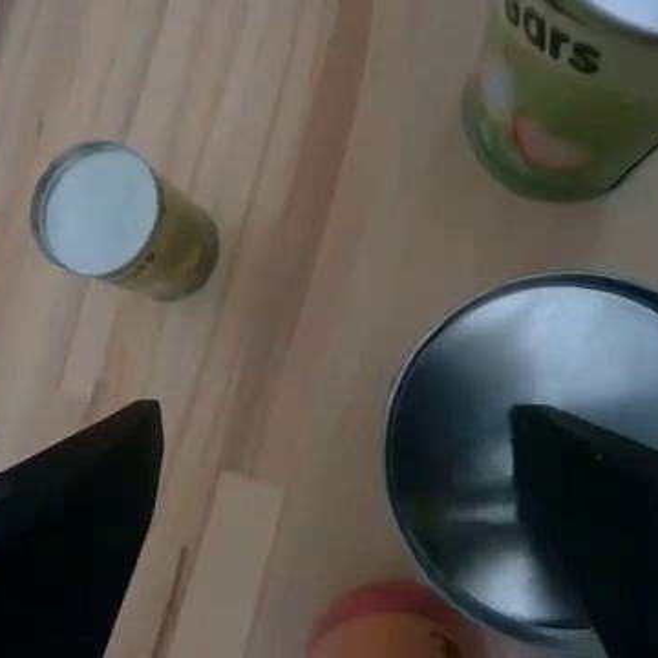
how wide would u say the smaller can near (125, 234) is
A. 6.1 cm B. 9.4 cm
A
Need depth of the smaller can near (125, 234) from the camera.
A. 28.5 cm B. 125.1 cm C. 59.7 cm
A
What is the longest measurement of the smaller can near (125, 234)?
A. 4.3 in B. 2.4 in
A
